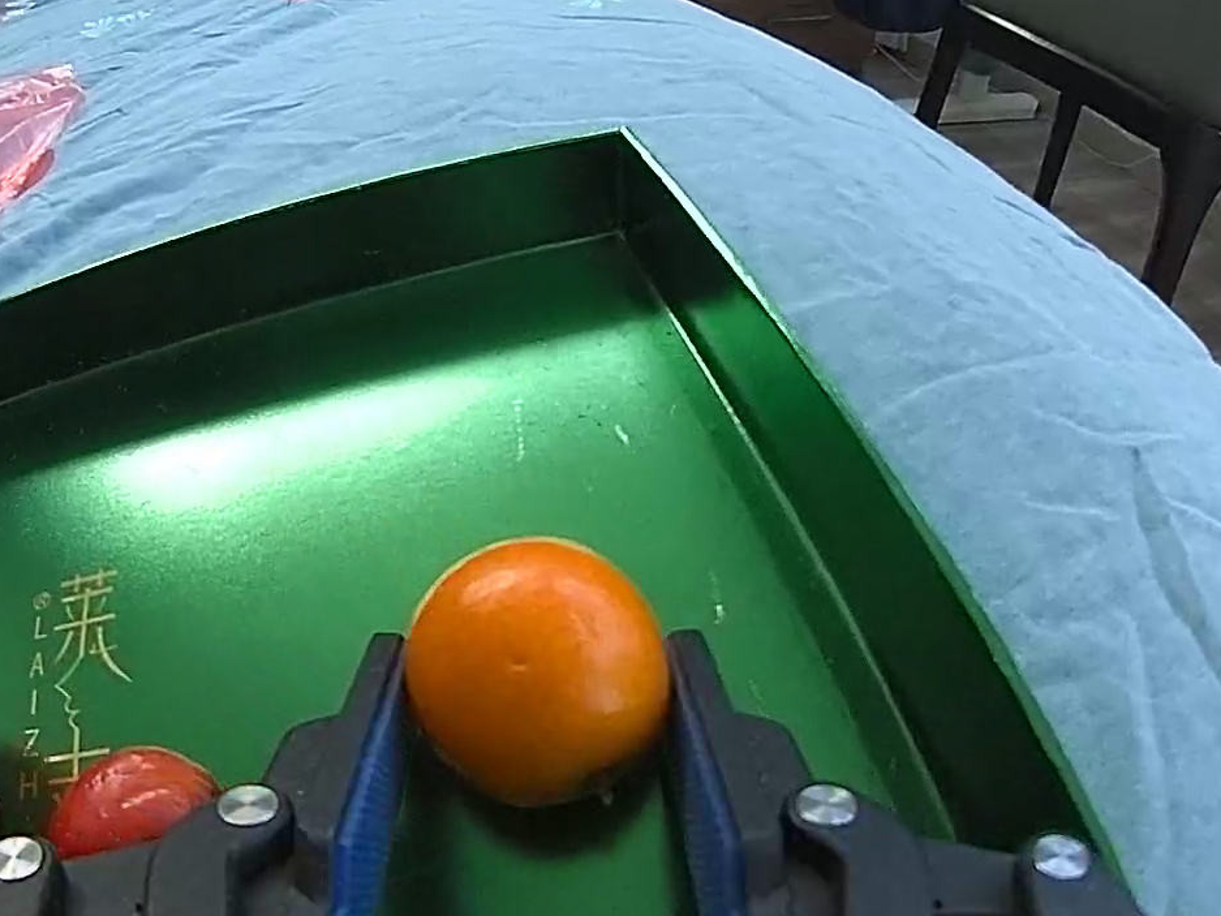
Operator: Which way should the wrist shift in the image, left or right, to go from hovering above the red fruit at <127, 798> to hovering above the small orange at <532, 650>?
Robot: right
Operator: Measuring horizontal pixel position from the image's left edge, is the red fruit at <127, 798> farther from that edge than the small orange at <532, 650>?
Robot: no
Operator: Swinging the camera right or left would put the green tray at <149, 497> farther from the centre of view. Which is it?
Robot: right
